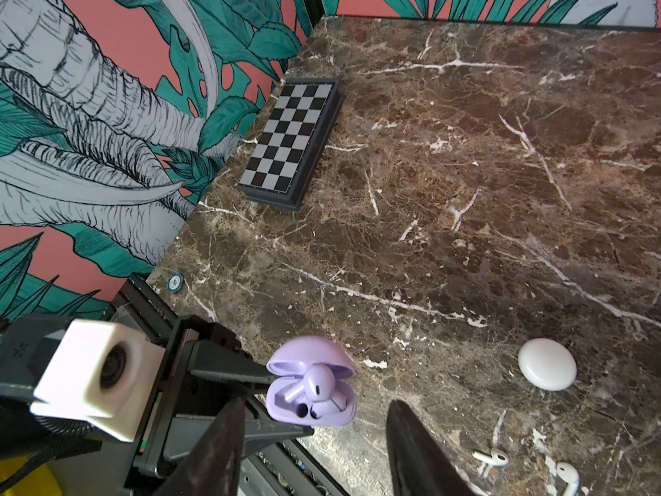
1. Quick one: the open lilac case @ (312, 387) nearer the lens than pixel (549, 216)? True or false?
true
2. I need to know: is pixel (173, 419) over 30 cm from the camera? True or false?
false
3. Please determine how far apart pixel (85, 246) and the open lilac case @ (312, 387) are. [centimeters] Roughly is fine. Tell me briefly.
distance from pixel (85, 246) to the open lilac case @ (312, 387) is roughly 56 cm
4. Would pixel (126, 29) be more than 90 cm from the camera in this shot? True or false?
false
